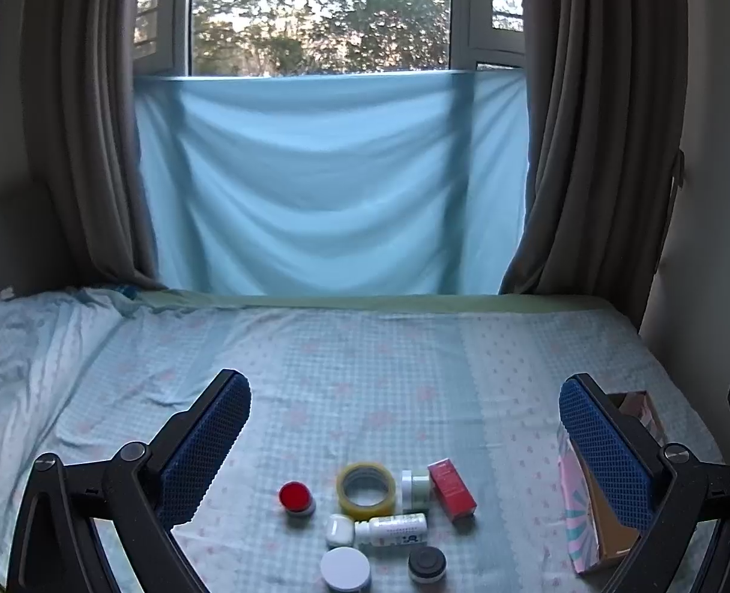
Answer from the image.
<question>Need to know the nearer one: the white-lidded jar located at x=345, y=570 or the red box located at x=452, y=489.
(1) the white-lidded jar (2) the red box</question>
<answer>(1)</answer>
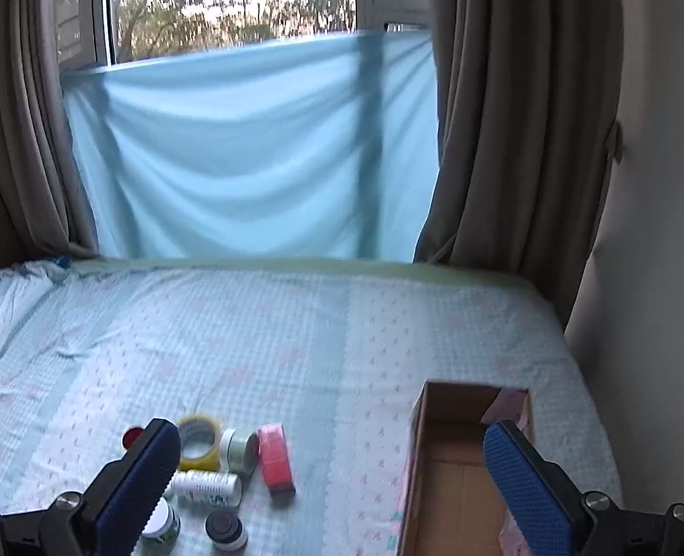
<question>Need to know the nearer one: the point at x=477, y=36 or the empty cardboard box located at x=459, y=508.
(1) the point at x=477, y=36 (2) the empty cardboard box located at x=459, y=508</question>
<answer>(2)</answer>
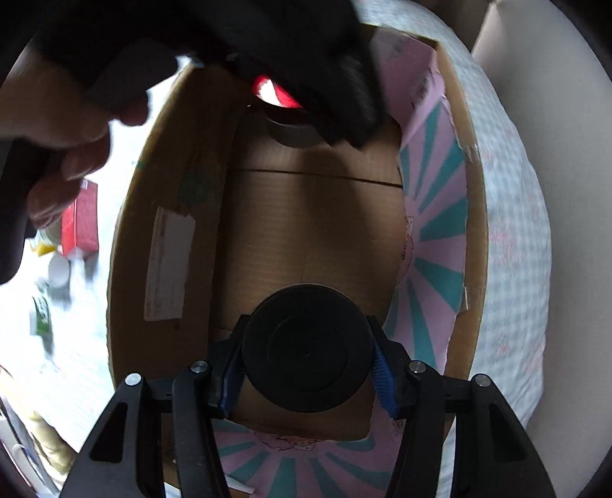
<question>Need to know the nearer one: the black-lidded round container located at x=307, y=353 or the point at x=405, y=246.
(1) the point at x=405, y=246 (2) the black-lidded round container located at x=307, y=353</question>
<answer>(2)</answer>
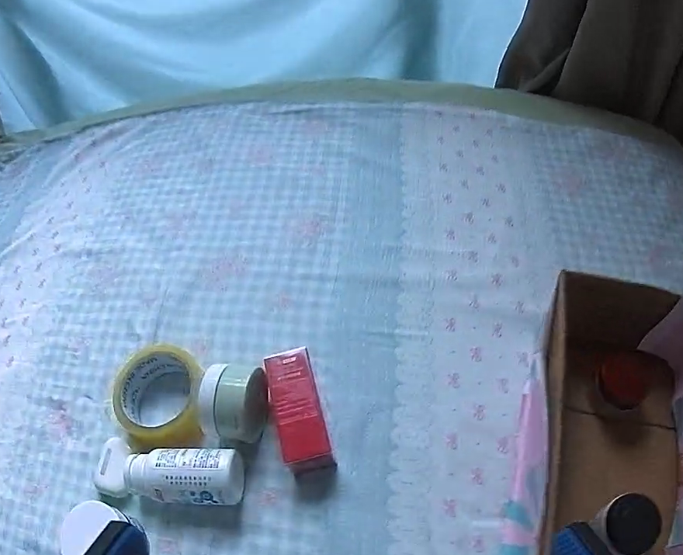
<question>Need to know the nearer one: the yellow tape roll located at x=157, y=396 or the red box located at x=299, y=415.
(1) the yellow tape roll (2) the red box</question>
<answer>(2)</answer>
